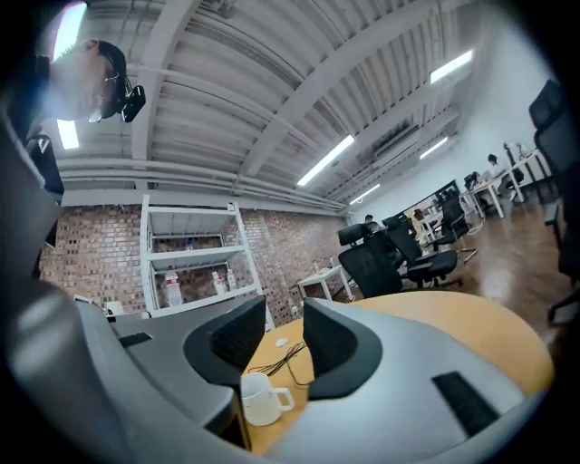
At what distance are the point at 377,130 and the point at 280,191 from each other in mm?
2261

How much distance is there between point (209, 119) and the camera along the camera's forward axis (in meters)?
1.229

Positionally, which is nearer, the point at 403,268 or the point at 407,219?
the point at 403,268

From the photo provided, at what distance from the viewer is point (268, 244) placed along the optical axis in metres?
2.333

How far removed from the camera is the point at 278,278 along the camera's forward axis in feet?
7.060

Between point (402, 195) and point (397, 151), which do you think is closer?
point (397, 151)

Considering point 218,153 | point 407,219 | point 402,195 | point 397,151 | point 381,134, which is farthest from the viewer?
point 407,219

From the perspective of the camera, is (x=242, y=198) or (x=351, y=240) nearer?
(x=351, y=240)

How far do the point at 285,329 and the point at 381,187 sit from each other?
15.647ft

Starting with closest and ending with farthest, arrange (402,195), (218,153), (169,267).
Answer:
(169,267) → (218,153) → (402,195)

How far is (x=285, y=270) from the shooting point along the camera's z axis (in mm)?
2323

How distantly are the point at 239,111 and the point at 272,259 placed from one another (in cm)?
218.0

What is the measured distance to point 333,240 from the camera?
12.473 ft

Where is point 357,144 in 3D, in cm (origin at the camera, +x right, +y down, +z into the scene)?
(131.5, -168.1, 224.3)

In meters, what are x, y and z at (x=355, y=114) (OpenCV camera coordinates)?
(1.110, -1.961, 1.761)

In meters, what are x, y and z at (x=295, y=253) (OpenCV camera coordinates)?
(0.122, 0.432, 2.653)

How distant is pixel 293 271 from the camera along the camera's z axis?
241.6cm

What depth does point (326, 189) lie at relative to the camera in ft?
12.899

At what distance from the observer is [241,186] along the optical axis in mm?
2042

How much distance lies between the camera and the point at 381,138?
7.887ft

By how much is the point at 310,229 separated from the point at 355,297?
5.919 feet

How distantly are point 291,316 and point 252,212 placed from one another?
6.157ft

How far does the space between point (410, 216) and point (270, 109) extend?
5349mm
